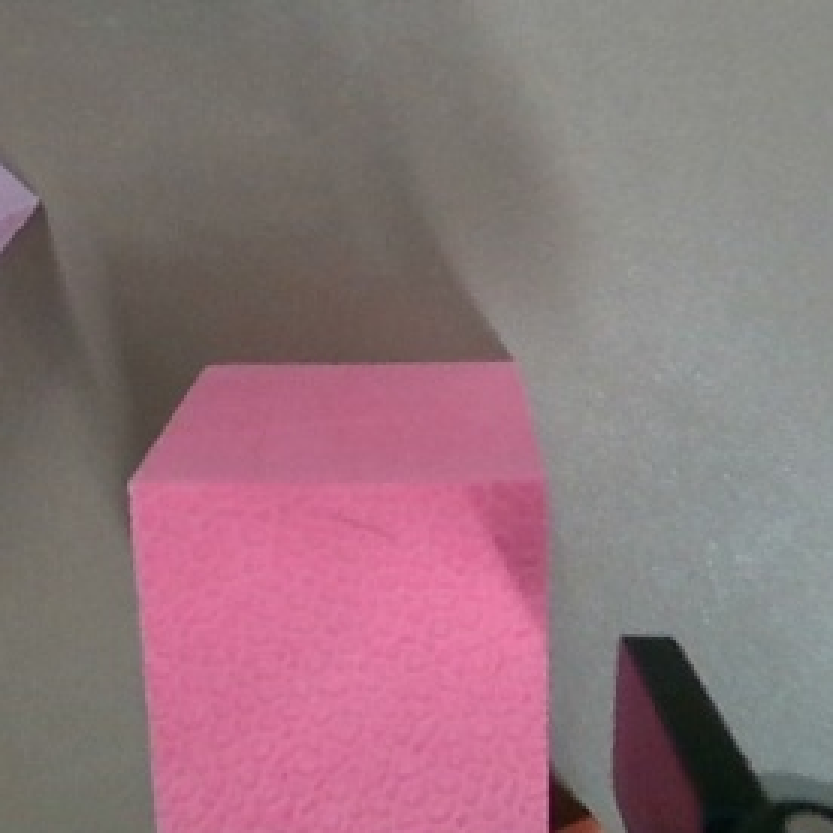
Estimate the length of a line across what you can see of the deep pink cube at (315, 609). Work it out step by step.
Actual span ≈ 5.7 cm
Edges: (140, 609), (544, 609)
Span in pixels = 544 - 140 = 404 px
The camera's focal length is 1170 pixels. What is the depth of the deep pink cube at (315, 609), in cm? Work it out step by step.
Distance from the camera = focal length × actual span / span in pixels = 1170 × 5.7 / 404 = 16.5 cm
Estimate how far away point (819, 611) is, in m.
0.226
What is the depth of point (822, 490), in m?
0.222
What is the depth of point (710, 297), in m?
0.217
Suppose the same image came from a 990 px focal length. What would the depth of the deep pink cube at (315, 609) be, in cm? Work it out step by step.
Distance from the camera = focal length × actual span / span in pixels = 990 × 5.7 / 404 = 14.0 cm
